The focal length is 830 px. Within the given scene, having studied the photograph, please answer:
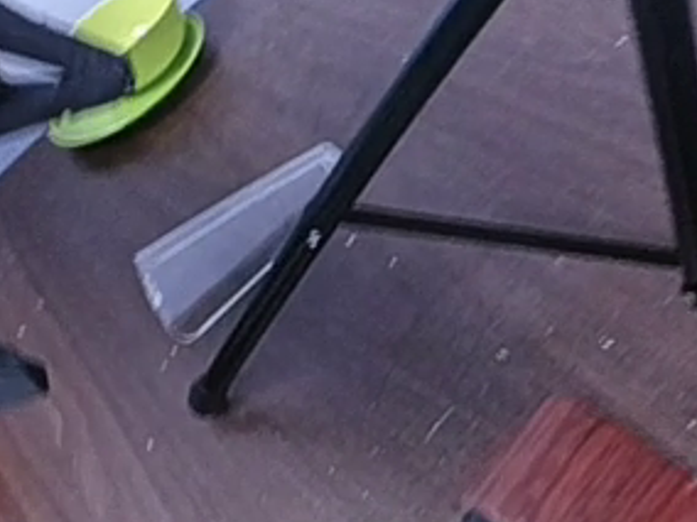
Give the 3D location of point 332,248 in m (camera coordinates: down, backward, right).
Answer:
(-0.007, -0.461, -0.009)

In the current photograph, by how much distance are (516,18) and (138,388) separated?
328mm

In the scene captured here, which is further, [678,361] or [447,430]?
[447,430]

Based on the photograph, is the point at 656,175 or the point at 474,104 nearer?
the point at 656,175

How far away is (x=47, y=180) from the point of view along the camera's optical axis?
64.5 centimetres

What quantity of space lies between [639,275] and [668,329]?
0.033 m

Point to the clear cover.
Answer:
[239, 238]

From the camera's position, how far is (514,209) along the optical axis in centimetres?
42.2

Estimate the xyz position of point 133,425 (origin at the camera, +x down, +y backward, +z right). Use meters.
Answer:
(0.088, -0.444, -0.120)

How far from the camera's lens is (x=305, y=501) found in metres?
0.370

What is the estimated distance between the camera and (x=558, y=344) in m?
0.363

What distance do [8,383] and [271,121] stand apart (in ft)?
1.300

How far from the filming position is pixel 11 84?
0.838 feet

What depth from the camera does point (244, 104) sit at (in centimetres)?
58.7

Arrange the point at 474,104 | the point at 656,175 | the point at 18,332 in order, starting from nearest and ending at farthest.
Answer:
1. the point at 656,175
2. the point at 474,104
3. the point at 18,332

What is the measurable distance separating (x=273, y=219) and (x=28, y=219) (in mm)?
245

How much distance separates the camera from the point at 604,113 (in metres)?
0.437

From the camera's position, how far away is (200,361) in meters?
0.451
